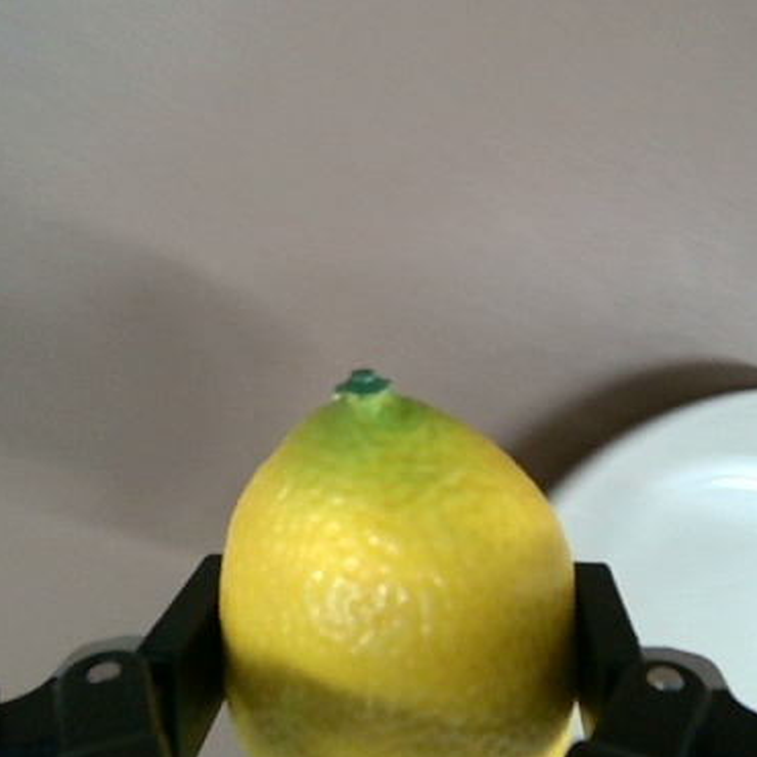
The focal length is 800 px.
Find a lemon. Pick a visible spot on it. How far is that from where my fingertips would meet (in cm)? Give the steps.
Where the fingertips would meet: pixel (406, 617), depth ≈ 16.4 cm
Lemon: pixel (397, 584), depth ≈ 11.9 cm
Forward = object depth - fingertip depth = 11.9 - 16.4 = -4.5 cm
Right of the fingertips ≈ 0.2 cm
Down from the fingertips ≈ -2.2 cm
Distance = sqrt(forward^2 + right^2 + down^2) = sqrt((-4.5)^2 + 0.2^2 + (-2.2)^2) = 5.0 cm
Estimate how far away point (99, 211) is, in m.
0.23
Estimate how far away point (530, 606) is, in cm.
12.7
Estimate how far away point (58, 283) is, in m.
0.23
